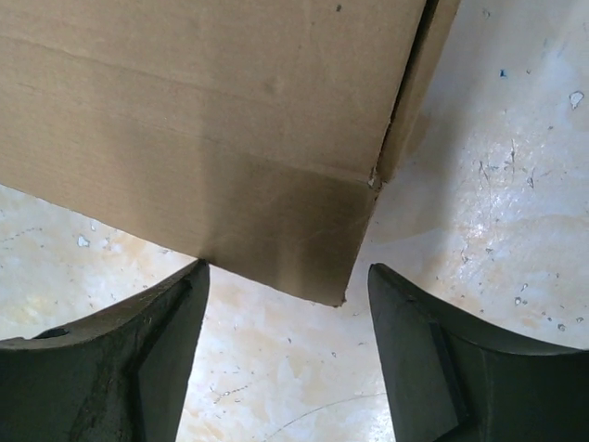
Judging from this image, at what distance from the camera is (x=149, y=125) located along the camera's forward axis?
116 mm

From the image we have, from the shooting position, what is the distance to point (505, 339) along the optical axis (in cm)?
7.4

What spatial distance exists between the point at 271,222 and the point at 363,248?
0.062m

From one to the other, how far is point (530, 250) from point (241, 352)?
15.7 centimetres

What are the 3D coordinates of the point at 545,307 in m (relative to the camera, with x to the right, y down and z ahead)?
(0.108, 0.037, 0.154)

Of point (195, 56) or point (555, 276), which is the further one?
point (555, 276)

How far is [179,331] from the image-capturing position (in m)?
0.110

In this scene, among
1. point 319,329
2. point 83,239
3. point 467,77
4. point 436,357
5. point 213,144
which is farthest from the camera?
point 83,239

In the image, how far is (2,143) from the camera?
0.140 metres

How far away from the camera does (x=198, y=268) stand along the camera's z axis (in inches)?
5.29

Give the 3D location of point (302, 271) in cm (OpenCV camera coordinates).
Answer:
(0.3, 1.8, 13.3)

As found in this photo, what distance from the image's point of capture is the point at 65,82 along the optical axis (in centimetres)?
11.6

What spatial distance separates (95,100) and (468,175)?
14.0 cm

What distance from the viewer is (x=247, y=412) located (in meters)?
0.227

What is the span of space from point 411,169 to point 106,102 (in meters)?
0.116

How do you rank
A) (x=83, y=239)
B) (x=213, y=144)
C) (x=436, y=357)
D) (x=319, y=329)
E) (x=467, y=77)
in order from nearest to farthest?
(x=436, y=357), (x=213, y=144), (x=467, y=77), (x=319, y=329), (x=83, y=239)

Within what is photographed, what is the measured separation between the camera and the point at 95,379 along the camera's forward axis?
0.063 meters

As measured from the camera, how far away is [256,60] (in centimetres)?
9.6

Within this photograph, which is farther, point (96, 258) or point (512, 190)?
point (96, 258)

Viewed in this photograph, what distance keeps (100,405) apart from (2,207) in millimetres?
230

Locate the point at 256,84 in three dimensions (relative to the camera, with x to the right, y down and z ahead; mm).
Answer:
(-10, -37, 99)

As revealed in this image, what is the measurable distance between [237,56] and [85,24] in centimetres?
4.8

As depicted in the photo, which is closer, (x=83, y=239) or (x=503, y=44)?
(x=503, y=44)
